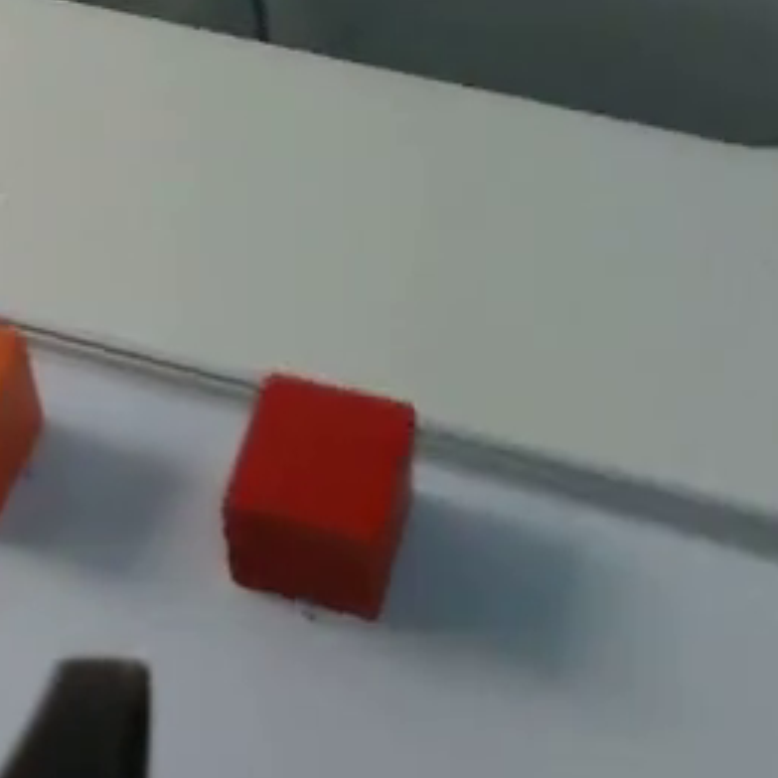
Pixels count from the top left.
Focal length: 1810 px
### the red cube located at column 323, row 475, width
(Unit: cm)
5 centimetres

